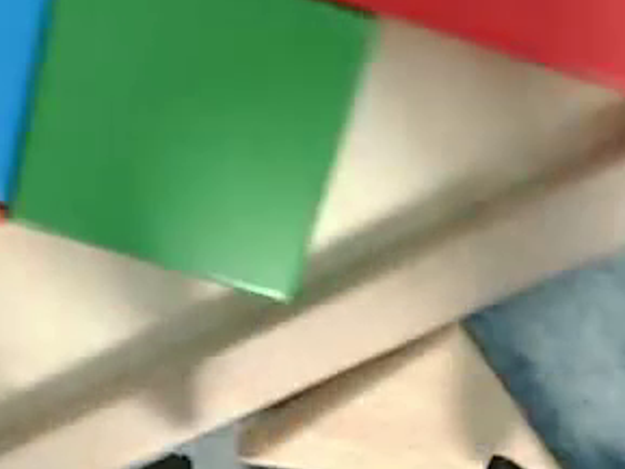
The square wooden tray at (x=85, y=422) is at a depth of 5.0 inches.
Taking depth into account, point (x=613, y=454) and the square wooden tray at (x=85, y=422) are 2.9 inches apart.
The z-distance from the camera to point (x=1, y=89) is 4.3 inches.
